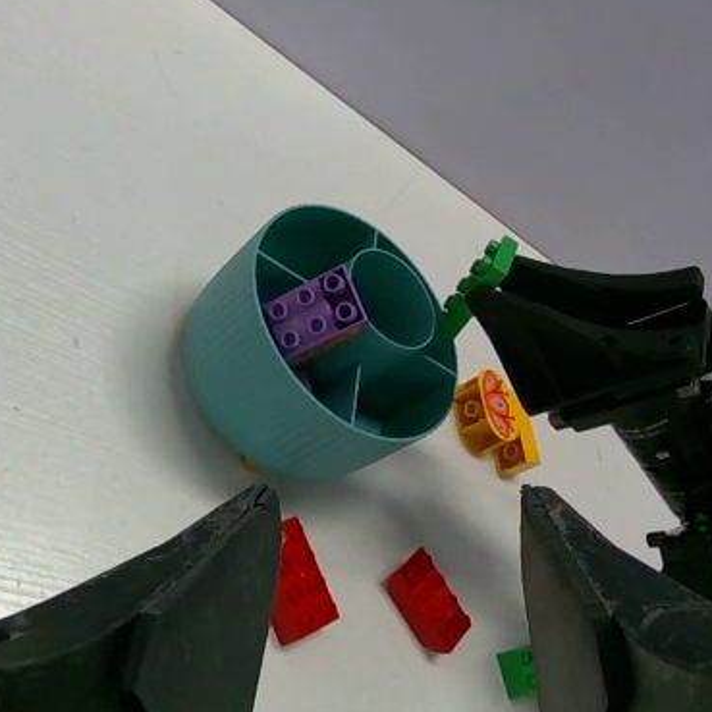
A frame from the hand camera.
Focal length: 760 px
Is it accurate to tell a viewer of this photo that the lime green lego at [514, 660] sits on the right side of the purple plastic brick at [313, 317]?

yes

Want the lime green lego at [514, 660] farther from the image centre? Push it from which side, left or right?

left

